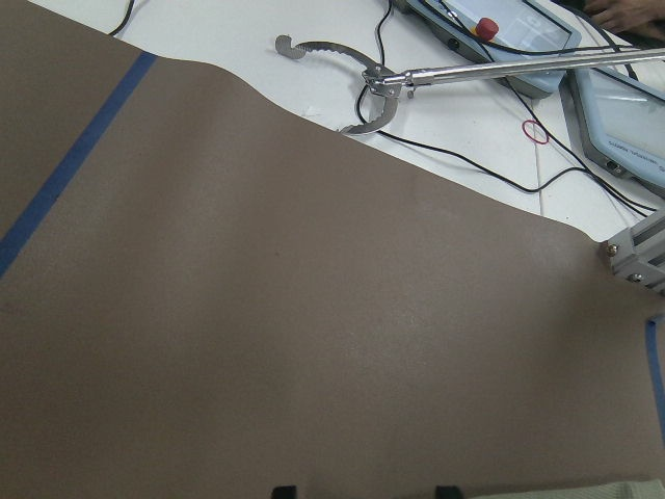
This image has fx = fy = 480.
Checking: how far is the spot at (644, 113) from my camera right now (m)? 0.737 m.
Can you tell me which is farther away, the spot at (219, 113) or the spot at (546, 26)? The spot at (546, 26).
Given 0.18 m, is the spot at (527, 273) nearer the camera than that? No.
